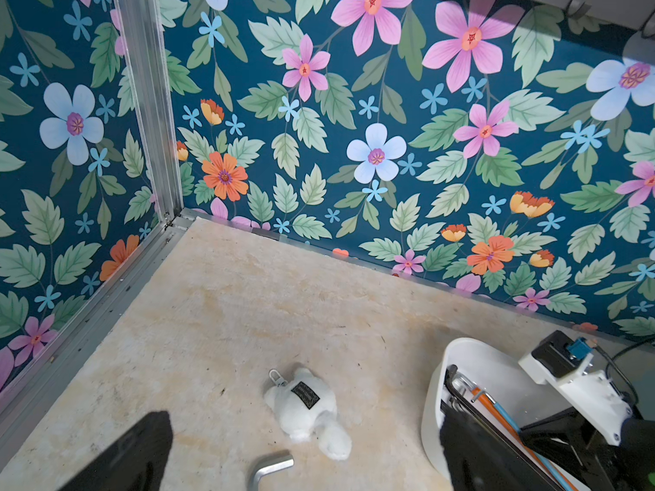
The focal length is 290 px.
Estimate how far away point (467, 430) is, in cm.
8.5
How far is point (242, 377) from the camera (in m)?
0.367
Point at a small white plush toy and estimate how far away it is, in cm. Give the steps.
Location: (300, 401)
Edge pixels: (283, 430), (335, 398)
Span in the image = √((335 − 283)² + (430 − 398)²) = 61 px
True span ≈ 6.4 cm
Distance from the camera = focal length × true span / span in the image = 290 × 6.4 / 61 = 30.4 cm
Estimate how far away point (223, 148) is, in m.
0.493
